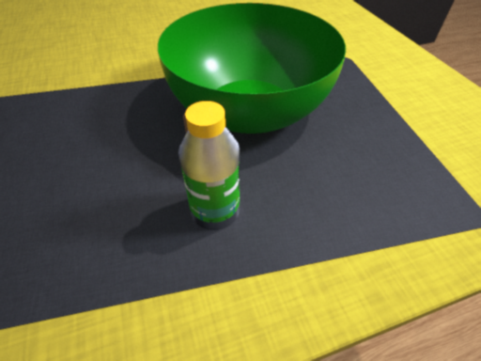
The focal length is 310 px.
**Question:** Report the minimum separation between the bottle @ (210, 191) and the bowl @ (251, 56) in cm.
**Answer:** 5.1

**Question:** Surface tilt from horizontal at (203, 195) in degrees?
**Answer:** 90

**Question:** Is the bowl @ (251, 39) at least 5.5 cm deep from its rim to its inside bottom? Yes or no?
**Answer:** yes

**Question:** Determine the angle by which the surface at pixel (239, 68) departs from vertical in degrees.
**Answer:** 50

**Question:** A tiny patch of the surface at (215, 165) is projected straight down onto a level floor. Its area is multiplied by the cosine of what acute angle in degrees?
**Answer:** 64

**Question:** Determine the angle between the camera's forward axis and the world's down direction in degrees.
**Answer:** 40

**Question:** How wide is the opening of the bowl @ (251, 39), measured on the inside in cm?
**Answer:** 22.8

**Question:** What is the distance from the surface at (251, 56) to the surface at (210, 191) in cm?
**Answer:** 30.9

